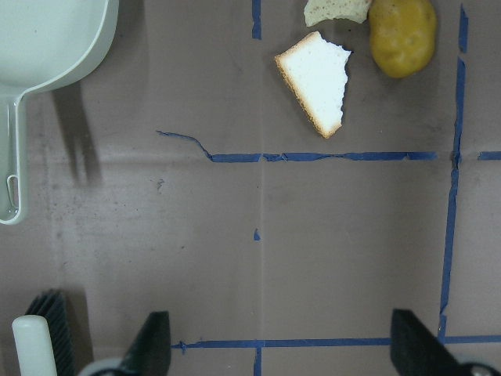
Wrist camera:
Prompt: Suppose the image is a map with north at the bottom. Is the pale green dustpan at pixel (x=56, y=41) north of the handle at pixel (x=12, y=113)? Answer in JSON.
Response: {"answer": "no"}

Prompt: With y growing downward, would a filter keeping objects whose y is greater than the y of the handle at pixel (x=12, y=113) keep the pale green dustpan at pixel (x=56, y=41)? Answer in JSON.
Response: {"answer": "no"}

